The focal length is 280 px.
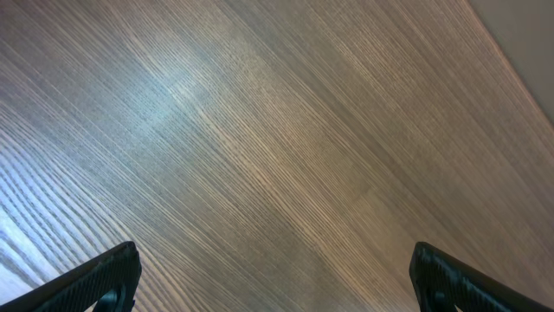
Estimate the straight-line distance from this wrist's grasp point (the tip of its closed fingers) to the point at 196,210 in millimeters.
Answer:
211

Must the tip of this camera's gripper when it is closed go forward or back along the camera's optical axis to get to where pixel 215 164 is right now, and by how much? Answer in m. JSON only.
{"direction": "forward", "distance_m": 0.198}

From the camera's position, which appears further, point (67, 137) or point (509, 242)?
point (509, 242)

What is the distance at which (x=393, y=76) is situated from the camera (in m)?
0.349

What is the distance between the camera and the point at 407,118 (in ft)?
1.154

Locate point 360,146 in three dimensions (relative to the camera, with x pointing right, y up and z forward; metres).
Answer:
(0.099, 0.013, 0.335)

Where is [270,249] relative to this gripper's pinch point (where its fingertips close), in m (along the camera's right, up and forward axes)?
(-0.007, -0.067, 0.210)

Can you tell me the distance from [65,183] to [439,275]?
0.305 meters

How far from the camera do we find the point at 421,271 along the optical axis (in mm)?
89

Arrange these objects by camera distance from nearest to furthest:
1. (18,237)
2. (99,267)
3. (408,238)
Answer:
(99,267), (18,237), (408,238)

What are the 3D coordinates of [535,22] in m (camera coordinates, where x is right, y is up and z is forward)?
(0.315, 0.164, 0.341)

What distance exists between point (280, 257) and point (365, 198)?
0.122 m

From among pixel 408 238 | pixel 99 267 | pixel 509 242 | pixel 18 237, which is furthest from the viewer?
pixel 509 242

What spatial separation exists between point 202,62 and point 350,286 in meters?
0.300

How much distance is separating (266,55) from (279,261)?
22.7 centimetres

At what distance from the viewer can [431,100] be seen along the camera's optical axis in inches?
14.23

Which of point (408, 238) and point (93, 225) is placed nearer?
point (93, 225)

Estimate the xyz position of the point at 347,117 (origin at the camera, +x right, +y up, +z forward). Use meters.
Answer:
(0.083, 0.046, 0.332)

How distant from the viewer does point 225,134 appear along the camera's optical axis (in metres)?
0.297

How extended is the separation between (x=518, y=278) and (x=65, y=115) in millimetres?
591

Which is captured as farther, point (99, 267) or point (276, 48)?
point (276, 48)

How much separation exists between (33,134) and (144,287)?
176mm

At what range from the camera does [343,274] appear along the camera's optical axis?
1.066 ft

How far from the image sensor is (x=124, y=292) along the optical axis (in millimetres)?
86

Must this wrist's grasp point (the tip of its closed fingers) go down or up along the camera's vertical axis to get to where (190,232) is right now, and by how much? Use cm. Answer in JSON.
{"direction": "down", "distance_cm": 4.4}

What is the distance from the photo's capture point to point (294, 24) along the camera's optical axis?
0.320m

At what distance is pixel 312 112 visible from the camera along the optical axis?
0.321 m
